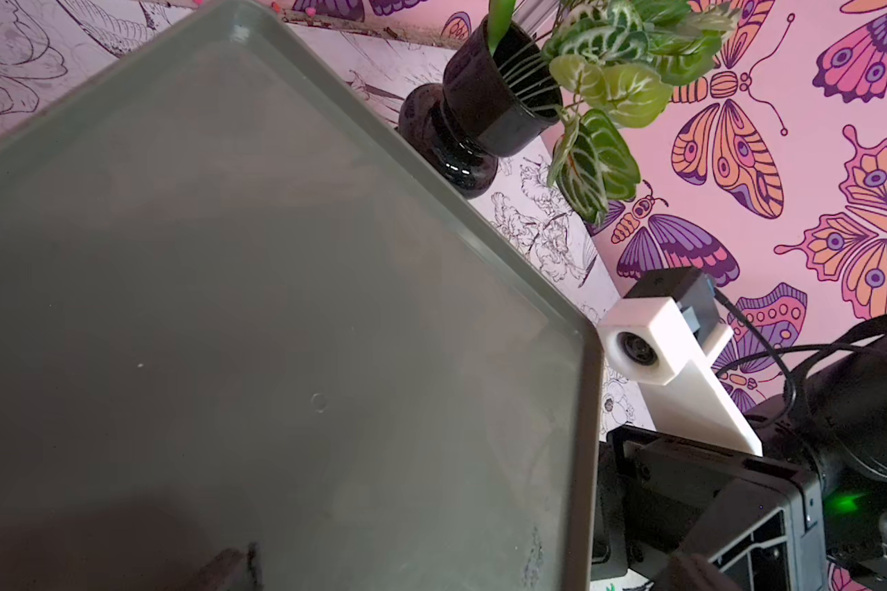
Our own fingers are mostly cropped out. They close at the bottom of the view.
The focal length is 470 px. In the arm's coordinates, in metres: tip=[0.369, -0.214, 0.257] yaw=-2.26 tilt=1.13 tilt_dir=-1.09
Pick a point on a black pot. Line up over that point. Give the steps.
Black pot: at (465, 120)
Where the gripper would land: (367, 583)
Error right in the image ≈ 0.090 m
Error up in the image ≈ 0.304 m
Image right, in the arm's axes = (cos(yaw), sin(yaw)) = (cos(-2.26), sin(-2.26)) = (-0.636, -0.772)
Image up, in the arm's axes = (-sin(yaw), cos(yaw)) = (0.772, -0.636)
Move = error right × image right + error up × image up = 0.090 × (-0.636, -0.772) + 0.304 × (0.772, -0.636) = (0.177, -0.263) m
New position = tip + move = (0.369, -0.214) + (0.177, -0.263) = (0.546, -0.477) m
Length of the move = √(0.177² + (-0.263)²) = 0.317 m
Lined up before moving (within 0.02 m)? 0.317 ≥ 0.02, so no
